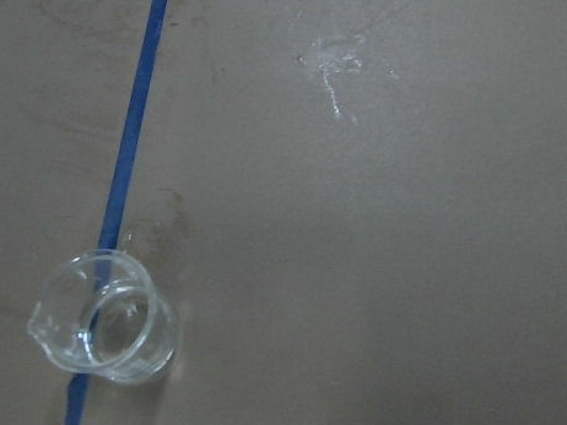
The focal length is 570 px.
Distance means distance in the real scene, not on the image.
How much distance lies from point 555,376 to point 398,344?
71 mm

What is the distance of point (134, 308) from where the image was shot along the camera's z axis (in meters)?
0.283

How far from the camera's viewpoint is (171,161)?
1.040 ft

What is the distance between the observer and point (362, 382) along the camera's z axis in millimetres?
271

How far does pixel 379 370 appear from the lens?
0.273m

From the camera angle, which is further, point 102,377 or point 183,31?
point 183,31

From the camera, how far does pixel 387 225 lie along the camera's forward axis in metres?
0.299

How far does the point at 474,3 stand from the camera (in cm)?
35.0

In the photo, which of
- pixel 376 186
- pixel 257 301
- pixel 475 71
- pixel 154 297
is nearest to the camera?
pixel 154 297

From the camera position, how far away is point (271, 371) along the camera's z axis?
0.273 m

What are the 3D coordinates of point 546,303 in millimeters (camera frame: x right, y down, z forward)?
(126, 44, 282)

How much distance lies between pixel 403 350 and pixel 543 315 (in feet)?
0.227

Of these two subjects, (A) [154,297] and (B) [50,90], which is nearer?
(A) [154,297]

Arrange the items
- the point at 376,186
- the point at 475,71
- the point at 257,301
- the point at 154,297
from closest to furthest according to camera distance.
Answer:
the point at 154,297, the point at 257,301, the point at 376,186, the point at 475,71

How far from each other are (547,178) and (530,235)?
0.114 ft

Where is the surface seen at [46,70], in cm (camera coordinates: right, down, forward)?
(-14.8, -8.9, 34.3)

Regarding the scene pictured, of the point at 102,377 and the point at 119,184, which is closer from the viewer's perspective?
the point at 102,377

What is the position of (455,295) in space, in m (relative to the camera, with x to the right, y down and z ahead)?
(0.084, 0.041, 0.285)

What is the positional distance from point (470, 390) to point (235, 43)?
0.762 feet

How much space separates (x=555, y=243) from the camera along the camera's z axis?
293 millimetres

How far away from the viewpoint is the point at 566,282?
286 mm

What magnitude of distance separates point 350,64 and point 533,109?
0.342 feet

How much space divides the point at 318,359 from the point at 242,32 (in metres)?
0.201
